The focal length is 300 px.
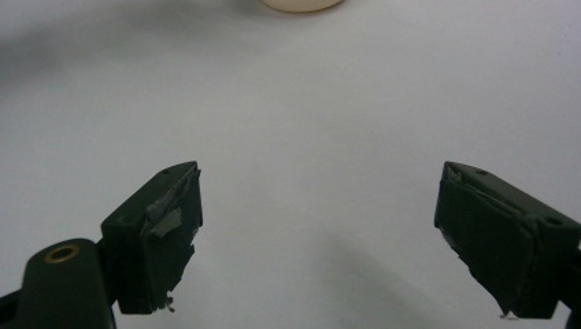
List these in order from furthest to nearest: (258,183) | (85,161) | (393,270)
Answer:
1. (85,161)
2. (258,183)
3. (393,270)

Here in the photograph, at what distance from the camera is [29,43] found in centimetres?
28.8

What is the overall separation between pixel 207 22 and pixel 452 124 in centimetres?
23.1

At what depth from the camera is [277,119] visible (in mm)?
200

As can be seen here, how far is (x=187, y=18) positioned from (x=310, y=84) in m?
0.159

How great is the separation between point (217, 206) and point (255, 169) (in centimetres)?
3.1

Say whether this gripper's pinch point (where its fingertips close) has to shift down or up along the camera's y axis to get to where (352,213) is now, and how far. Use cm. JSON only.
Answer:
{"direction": "down", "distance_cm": 1.9}

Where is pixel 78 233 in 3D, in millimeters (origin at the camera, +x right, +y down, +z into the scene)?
(-118, 39, 165)

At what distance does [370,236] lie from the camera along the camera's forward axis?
14.9cm

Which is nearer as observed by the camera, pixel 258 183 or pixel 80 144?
pixel 258 183

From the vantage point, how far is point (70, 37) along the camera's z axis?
288 millimetres

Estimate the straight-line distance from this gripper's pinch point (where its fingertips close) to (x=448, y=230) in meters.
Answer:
0.047

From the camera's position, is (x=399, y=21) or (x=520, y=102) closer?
(x=520, y=102)

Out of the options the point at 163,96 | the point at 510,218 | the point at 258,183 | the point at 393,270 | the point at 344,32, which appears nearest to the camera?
the point at 510,218

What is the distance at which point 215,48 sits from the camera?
0.836ft

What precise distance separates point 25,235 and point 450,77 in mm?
284

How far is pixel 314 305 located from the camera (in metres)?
0.133

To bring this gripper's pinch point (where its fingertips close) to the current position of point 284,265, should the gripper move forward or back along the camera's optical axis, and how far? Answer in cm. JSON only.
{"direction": "forward", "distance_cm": 3.2}

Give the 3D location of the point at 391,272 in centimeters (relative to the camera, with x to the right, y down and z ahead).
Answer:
(4.7, 5.0, 13.8)

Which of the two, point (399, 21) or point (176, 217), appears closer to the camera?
point (176, 217)

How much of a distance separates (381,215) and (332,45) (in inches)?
5.94

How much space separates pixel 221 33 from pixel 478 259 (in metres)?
0.263

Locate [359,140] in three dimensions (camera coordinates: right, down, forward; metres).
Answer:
(0.043, -0.015, 0.184)

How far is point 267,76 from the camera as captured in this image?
0.227m

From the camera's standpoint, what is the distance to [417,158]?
0.173 meters

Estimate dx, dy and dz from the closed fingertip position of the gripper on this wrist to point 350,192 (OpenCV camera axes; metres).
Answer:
(0.024, 0.009, 0.052)

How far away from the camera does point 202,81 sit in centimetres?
23.1
